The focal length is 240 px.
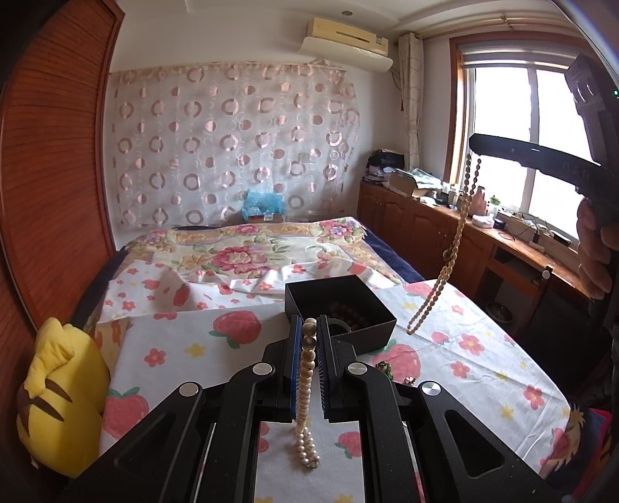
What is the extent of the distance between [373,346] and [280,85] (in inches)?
84.16

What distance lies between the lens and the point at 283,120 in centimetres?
180.5

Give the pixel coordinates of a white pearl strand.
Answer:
(304,387)

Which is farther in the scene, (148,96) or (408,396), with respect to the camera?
(148,96)

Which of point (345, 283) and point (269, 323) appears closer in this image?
point (269, 323)

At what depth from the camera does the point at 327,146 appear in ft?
6.598

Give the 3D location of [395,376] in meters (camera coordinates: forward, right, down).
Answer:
(0.286, 0.118, 0.156)

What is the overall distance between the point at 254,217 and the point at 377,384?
78.67 inches

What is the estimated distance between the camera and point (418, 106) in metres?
1.719

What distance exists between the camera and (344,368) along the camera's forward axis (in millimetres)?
79

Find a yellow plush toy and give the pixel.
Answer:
(62, 399)

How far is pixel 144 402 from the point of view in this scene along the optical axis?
20.6 cm

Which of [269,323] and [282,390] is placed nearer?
[282,390]

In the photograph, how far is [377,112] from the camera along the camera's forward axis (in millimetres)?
2001

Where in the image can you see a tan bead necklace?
(457, 240)

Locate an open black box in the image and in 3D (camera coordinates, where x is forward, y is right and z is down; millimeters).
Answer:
(368,310), at (375, 96, 77)

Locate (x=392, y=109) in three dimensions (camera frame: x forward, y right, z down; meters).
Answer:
(2.022, 0.872, -1.622)

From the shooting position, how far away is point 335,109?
6.114 feet

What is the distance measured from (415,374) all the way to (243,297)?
2.235 feet

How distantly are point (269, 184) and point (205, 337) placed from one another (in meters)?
1.941

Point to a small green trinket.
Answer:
[383,366]

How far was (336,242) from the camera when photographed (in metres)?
1.386
